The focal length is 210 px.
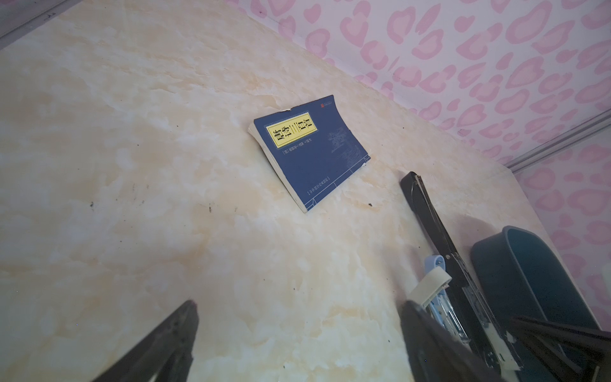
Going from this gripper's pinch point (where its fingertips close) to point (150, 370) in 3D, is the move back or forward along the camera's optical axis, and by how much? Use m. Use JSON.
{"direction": "back", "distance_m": 0.028}

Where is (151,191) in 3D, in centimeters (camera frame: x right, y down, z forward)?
(-14.3, 0.0, 21.1)

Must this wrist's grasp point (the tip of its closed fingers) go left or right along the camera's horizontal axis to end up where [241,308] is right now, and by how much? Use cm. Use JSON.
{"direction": "left", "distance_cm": 5.1}

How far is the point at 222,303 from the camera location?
0.193 m

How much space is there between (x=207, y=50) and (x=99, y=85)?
0.538ft

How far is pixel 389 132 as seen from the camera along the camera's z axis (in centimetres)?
47.9

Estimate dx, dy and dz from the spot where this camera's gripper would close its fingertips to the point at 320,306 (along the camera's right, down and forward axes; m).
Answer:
(0.026, 0.065, 0.136)

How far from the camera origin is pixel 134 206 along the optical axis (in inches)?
7.80

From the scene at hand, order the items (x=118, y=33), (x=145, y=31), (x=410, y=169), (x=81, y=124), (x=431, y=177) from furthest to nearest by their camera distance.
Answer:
(x=431, y=177) > (x=410, y=169) > (x=145, y=31) > (x=118, y=33) > (x=81, y=124)

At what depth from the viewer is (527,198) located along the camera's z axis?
66.8 centimetres

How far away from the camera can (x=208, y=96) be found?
0.299m

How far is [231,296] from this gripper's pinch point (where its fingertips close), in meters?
0.127

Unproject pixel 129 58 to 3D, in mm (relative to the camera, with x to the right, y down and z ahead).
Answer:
(-213, -158, 272)

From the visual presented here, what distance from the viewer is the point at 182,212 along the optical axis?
0.214 metres

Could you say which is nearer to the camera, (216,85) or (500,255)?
(216,85)

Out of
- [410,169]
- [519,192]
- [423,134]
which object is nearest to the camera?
[410,169]

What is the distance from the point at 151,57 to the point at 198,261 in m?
0.267

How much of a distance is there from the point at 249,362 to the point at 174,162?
197 millimetres

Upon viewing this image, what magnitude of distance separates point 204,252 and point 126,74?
0.229 m

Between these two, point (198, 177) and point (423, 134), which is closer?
point (198, 177)

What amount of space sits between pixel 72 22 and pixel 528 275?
837 mm

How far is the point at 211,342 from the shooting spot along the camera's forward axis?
0.580 feet

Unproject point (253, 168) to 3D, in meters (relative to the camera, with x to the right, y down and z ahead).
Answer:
(-0.057, -0.026, 0.275)

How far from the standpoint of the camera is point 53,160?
0.188 meters

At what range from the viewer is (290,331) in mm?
206

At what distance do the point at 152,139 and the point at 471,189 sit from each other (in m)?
0.660

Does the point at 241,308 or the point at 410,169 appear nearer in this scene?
the point at 241,308
